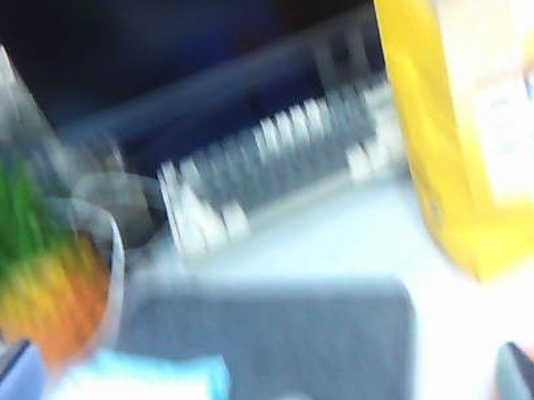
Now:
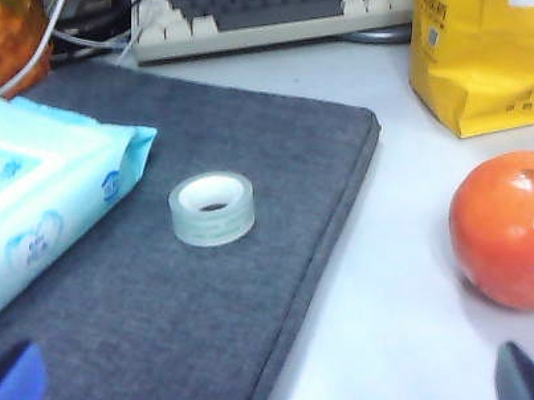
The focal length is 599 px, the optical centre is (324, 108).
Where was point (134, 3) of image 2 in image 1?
[168, 210]
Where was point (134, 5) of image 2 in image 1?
[169, 212]
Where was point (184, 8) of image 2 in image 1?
[211, 196]
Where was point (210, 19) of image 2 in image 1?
[235, 202]
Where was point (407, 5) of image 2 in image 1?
[403, 144]
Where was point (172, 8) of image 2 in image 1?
[201, 199]
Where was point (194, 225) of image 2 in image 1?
out of view
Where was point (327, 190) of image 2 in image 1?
[384, 390]
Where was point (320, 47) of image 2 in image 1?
[337, 199]
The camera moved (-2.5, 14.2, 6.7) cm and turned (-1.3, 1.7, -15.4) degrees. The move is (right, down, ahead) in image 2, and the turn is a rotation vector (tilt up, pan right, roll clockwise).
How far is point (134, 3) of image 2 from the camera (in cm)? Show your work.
Same point in image 1: (168, 210)
Lens distortion: small
With the camera's turn undone = (168, 210) rotated by (1.3, -1.7, 15.4) degrees = (130, 149)
Disparity in y = 149 - 3 = 146 px
Pixels from centre = 149 - 108 = 41 px
Depth = (focal length * move down - pixels from centre * move ahead) / disparity = (599 * 14.2 - 41 * 6.7) / 146 = (8505.8 - 274.7) / 146 = 8231.1 / 146 = 56.4 cm
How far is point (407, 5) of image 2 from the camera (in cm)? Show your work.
Same point in image 1: (403, 144)
Lens distortion: small
With the camera's turn undone = (403, 144) rotated by (1.3, -1.7, 15.4) degrees = (375, 148)
Disparity in y = 148 - 5 = 143 px
Pixels from centre = 148 - 108 = 40 px
Depth = (focal length * move down - pixels from centre * move ahead) / disparity = (599 * 14.2 - 40 * 6.7) / 143 = (8505.8 - 268) / 143 = 8237.8 / 143 = 57.6 cm
